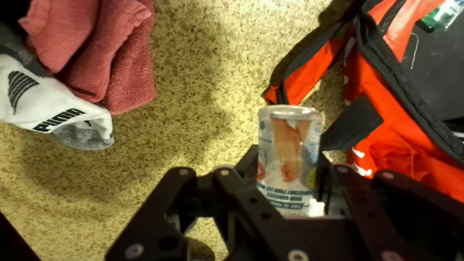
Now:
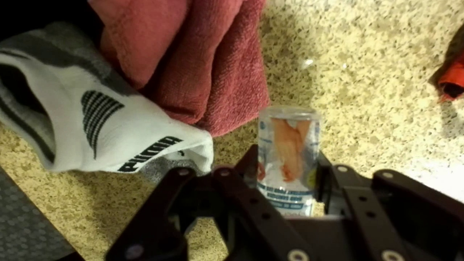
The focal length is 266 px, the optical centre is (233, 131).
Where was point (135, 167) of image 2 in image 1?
[47, 128]
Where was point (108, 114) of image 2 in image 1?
[27, 87]
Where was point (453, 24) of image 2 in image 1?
[271, 62]
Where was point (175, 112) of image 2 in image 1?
[81, 93]
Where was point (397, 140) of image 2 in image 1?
[242, 131]
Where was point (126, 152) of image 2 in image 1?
[39, 114]
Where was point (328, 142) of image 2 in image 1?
[198, 127]
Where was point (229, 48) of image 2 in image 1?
[123, 55]
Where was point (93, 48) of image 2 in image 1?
[20, 44]
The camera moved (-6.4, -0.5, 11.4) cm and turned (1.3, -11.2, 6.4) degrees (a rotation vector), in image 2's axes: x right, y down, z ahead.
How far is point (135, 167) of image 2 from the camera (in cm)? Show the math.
Same point in image 1: (47, 128)
Lens distortion: small
With the camera's turn undone = (47, 128) rotated by (-1.3, 11.2, -6.4) degrees = (117, 150)
Disparity in x = 117 − 135 = -18 px
Pixels from centre = 117 − 233 = -116 px
Depth = (focal length × move right − pixels from centre × move ahead) / disparity = (266 × (-6.4) − (-116) × 11.4) / (-18) = (-1702.4 − (-1322.4)) / (-18) = -380 / (-18) = 21.1 cm
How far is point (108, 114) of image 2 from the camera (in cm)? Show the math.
Same point in image 1: (27, 87)
Lens distortion: small
With the camera's turn undone = (27, 87) rotated by (-1.3, 11.2, -6.4) degrees = (98, 116)
Disparity in x = 98 − 108 = -10 px
Pixels from centre = 98 − 233 = -135 px
Depth = (focal length × move right − pixels from centre × move ahead) / disparity = (266 × (-6.4) − (-135) × 11.4) / (-10) = (-1702.4 − (-1539)) / (-10) = -163.4 / (-10) = 16.3 cm
